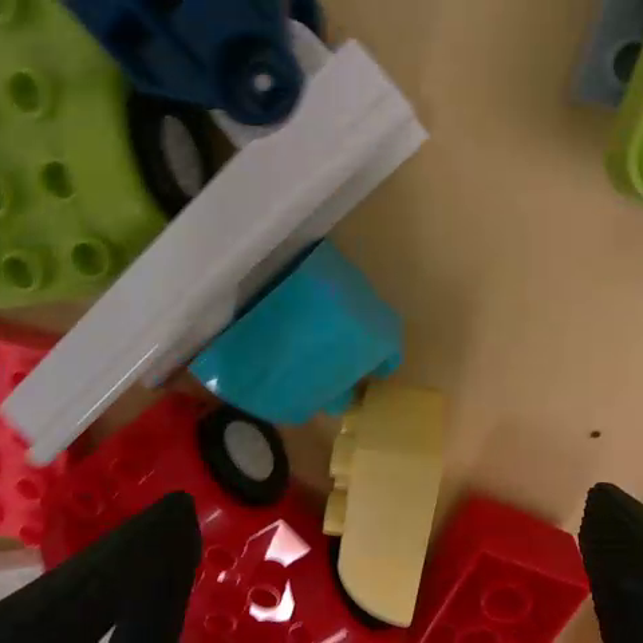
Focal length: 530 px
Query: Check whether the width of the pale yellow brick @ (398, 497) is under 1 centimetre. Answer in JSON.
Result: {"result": false}
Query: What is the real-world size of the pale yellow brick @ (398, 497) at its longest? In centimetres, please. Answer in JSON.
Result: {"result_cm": 5.2}
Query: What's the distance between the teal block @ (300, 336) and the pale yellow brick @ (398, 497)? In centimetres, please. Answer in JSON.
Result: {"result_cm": 3.9}
